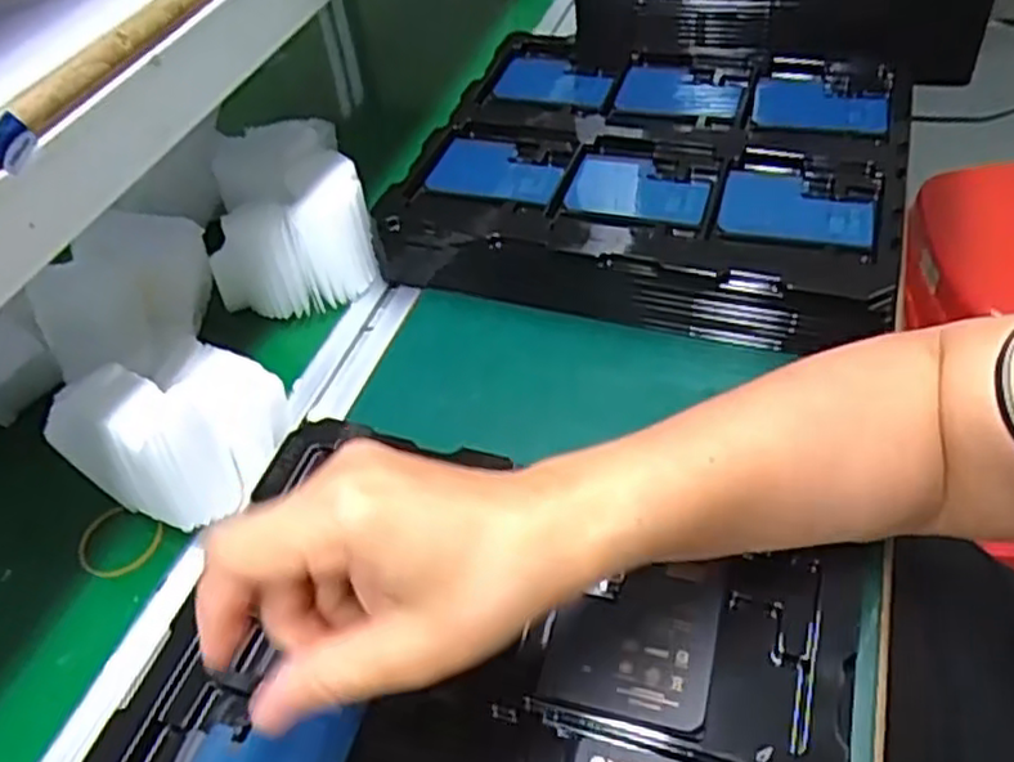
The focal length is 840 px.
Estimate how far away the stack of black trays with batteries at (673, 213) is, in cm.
59.4
